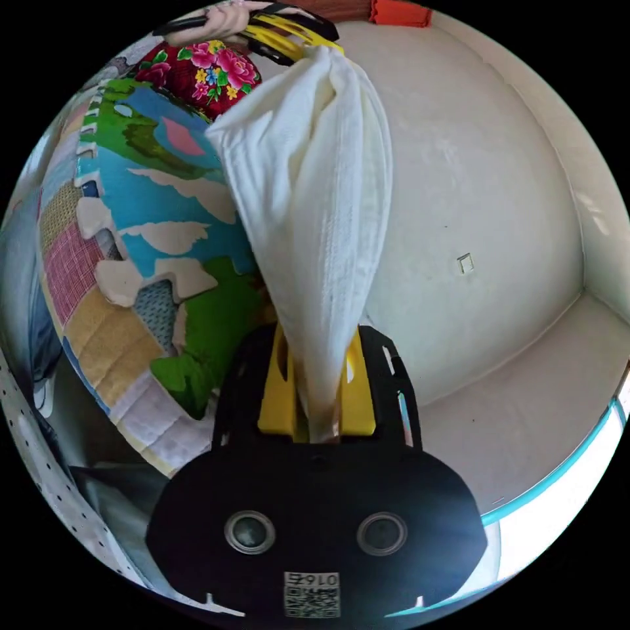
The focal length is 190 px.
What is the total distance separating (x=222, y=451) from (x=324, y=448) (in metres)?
0.033

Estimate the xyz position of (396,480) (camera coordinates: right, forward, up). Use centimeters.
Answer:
(2.3, 3.9, -4.6)

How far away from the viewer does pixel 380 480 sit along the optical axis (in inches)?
1.55

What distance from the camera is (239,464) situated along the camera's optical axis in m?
0.043

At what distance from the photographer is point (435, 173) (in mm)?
743

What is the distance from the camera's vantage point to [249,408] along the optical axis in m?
0.064

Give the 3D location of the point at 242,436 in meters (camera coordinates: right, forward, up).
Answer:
(-0.027, 0.055, -0.041)

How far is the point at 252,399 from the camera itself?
0.067 meters

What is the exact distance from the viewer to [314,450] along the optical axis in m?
0.048

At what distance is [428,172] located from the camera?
2.449 ft

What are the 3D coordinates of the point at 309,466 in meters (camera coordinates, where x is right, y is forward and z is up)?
(-0.003, 0.044, -0.042)

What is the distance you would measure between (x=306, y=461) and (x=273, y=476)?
0.010 meters

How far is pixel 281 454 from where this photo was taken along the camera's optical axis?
4.7cm

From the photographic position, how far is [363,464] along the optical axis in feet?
0.144
